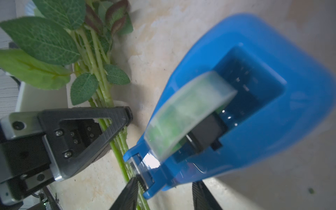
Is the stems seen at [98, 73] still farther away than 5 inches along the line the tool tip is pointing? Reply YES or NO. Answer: NO
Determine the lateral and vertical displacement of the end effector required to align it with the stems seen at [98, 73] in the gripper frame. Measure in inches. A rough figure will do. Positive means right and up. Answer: (-3, +3)
